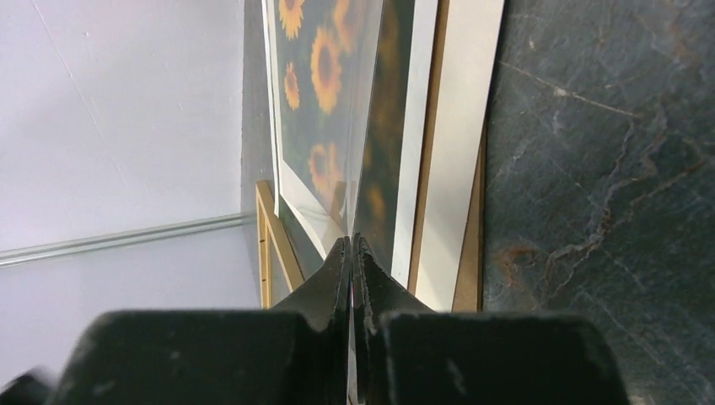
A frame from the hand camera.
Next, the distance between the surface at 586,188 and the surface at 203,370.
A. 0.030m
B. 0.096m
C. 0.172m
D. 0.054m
B
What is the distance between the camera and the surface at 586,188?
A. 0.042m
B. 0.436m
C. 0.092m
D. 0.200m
C
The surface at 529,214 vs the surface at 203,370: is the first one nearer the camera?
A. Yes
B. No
B
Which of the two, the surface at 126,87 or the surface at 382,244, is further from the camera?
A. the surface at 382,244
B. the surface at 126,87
B
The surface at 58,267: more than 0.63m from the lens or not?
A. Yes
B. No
A
